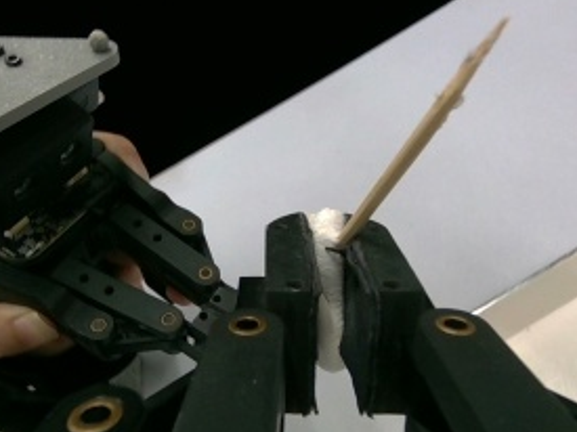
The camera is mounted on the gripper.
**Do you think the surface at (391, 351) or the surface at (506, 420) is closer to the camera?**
the surface at (506, 420)

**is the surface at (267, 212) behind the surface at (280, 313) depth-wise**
yes

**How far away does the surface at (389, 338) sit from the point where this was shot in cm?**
about 7.8 cm

